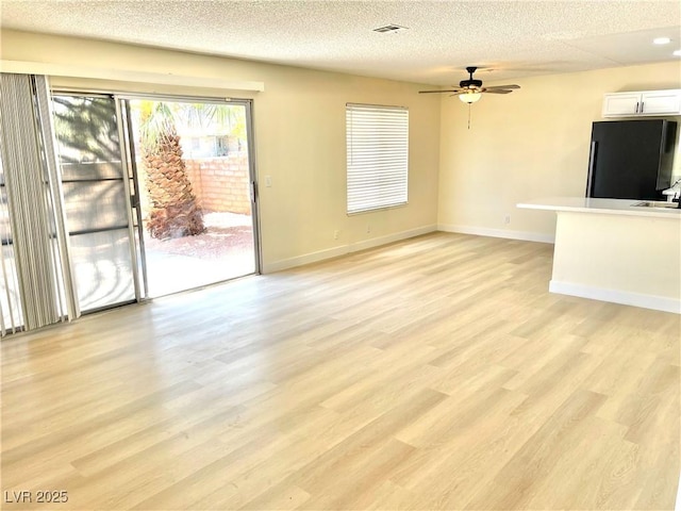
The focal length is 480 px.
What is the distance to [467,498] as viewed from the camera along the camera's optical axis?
211 cm

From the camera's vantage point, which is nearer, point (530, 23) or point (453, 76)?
point (530, 23)

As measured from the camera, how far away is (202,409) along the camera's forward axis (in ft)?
9.42

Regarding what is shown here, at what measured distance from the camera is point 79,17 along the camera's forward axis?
3.43 meters

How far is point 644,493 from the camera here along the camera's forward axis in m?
2.13

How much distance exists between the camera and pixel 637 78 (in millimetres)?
6434

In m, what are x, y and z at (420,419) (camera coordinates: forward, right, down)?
(2.73, 0.46, 0.94)

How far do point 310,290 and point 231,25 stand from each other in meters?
2.73

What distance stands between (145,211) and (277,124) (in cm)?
197

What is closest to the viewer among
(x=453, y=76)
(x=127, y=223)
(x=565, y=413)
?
(x=565, y=413)

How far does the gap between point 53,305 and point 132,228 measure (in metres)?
0.98

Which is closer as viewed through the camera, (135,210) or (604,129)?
(135,210)

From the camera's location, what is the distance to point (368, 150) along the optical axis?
23.7 ft

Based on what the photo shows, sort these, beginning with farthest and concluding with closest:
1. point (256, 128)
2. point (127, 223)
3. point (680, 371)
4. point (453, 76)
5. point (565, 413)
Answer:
point (453, 76) → point (256, 128) → point (127, 223) → point (680, 371) → point (565, 413)

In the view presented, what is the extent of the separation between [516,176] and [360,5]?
5.31 meters

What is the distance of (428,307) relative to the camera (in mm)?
4668

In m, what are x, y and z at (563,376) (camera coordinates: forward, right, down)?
(3.23, 1.51, 0.82)

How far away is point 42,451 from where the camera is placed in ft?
8.17

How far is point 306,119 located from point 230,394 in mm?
4157

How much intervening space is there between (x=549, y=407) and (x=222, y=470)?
1.90 m

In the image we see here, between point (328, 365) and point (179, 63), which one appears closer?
point (328, 365)

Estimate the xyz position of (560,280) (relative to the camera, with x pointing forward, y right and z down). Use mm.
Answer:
(5082, 2338, 266)

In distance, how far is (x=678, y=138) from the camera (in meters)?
6.19
